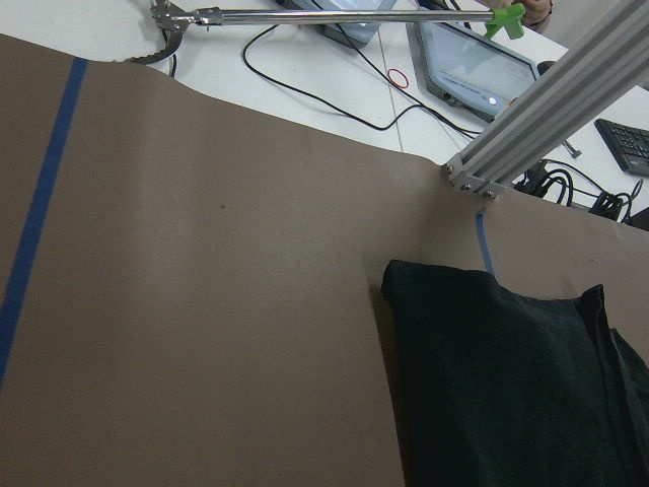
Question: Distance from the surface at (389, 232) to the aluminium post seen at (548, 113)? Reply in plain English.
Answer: approx 17.8 centimeters

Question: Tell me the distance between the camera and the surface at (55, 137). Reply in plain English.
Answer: The depth is 33.3 centimeters.

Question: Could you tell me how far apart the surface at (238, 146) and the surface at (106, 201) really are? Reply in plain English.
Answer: I'd say 12.3 centimeters.

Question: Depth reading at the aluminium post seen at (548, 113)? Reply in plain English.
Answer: 42.7 centimeters, roughly.

